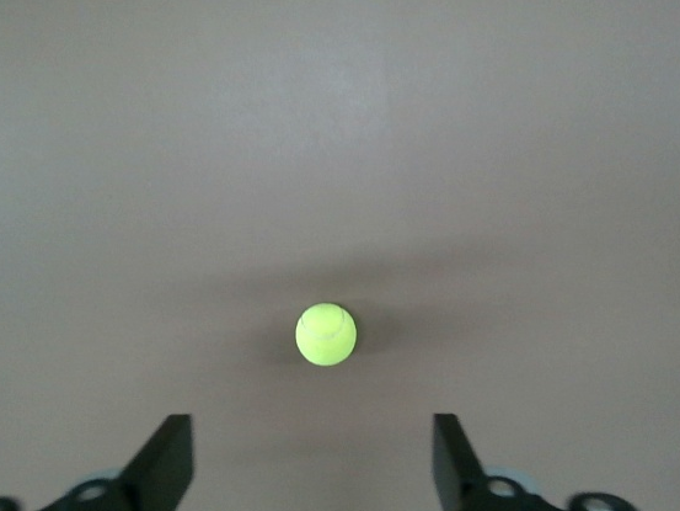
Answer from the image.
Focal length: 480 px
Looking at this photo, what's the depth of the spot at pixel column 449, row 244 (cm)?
About 53.1 centimetres.
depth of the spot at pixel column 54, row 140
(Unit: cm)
Looks like 51.4 centimetres.
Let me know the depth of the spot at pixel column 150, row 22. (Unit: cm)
It's about 49.0 centimetres away.
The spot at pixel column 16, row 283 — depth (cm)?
The depth is 54.6 centimetres.
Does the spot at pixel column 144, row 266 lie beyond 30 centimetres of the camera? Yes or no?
yes
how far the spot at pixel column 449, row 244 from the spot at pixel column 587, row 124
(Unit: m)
Estimated: 0.193 metres.
